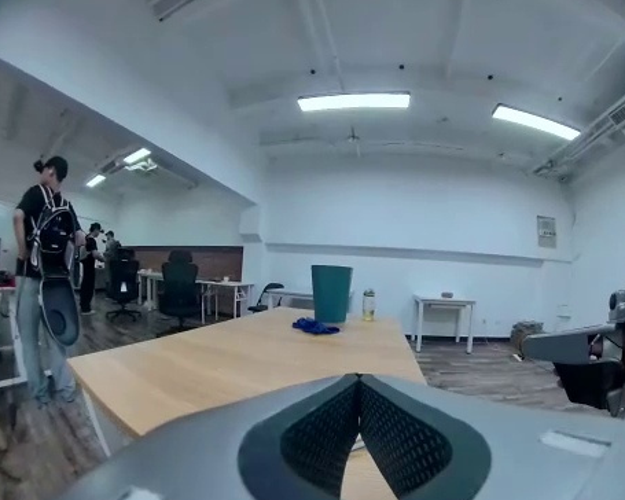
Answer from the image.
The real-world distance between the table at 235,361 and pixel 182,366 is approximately 0.4 ft.
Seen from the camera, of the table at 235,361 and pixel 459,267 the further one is pixel 459,267.
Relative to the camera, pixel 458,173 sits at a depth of 9.4 ft.
